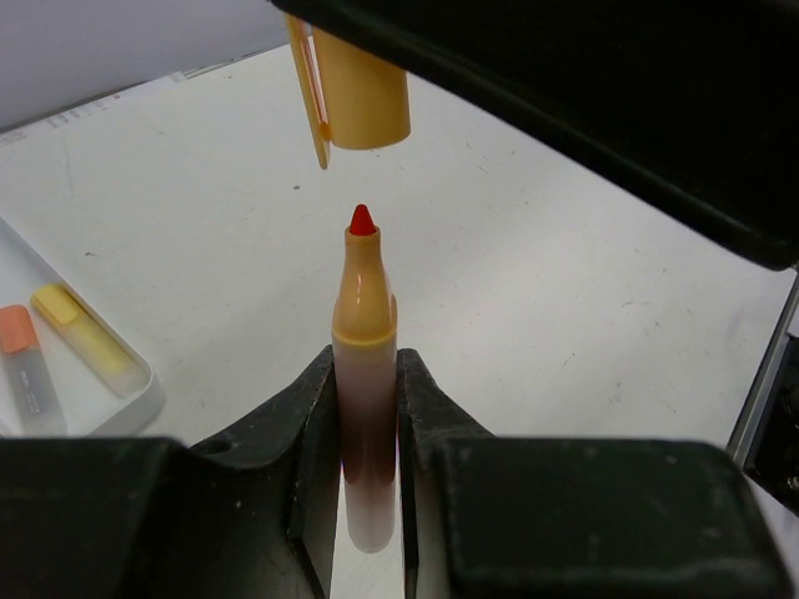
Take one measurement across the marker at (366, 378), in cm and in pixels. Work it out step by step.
Actual size: about 1.4 cm
Endpoints: (336, 378), (395, 378)
Apparent size = 395 - 336 = 59 px
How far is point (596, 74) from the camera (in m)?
0.06
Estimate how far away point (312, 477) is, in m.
0.08
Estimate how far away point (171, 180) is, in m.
0.49
